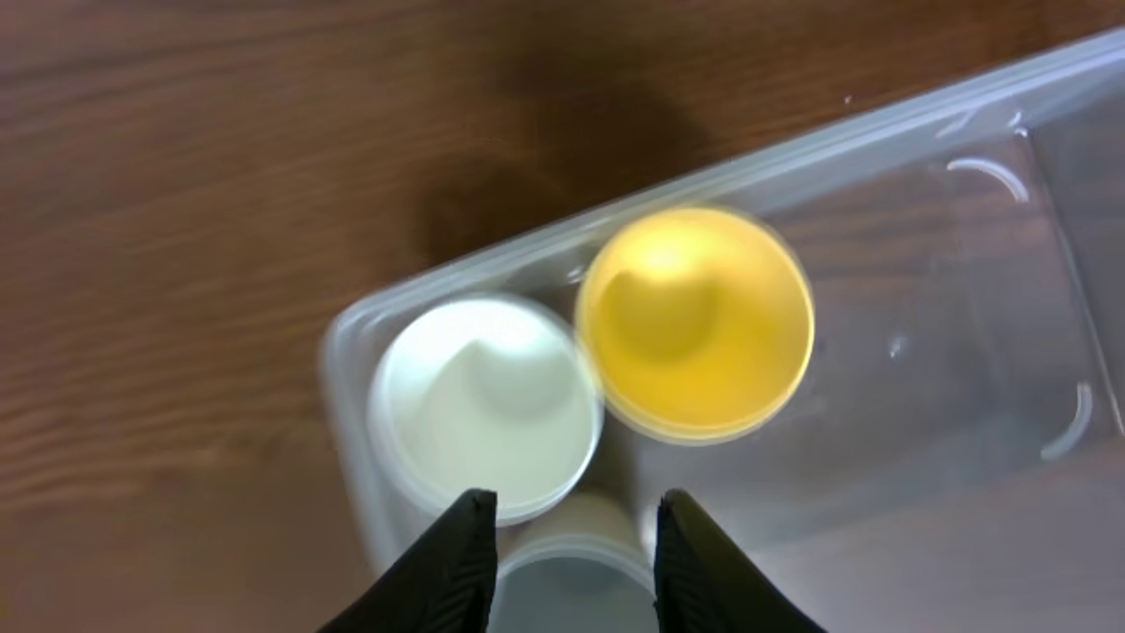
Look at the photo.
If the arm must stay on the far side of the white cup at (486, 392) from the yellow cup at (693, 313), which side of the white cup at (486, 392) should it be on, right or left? Left
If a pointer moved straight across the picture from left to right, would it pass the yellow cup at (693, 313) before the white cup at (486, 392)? No
